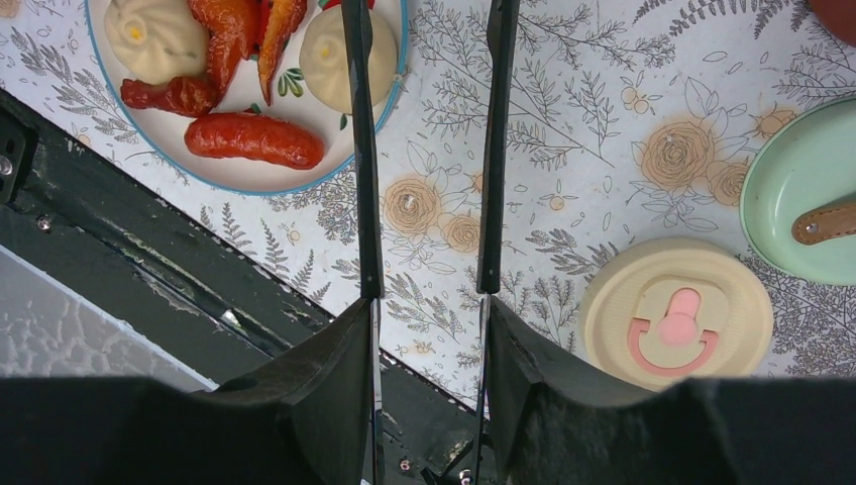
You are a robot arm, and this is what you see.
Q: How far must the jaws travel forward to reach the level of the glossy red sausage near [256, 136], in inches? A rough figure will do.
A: Roughly 6 in.
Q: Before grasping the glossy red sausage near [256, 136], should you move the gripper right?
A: no
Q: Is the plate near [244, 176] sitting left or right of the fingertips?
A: Easy: left.
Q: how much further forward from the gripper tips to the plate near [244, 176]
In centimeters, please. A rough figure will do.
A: Close to 14 cm.
